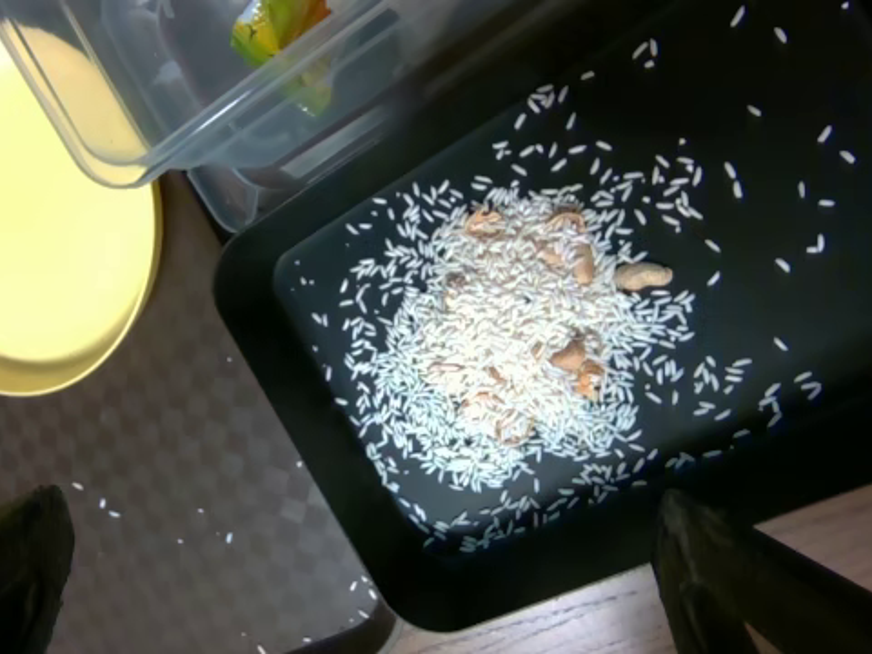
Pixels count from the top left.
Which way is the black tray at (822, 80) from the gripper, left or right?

Right.

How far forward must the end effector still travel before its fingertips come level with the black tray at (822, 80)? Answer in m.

0.158 metres.

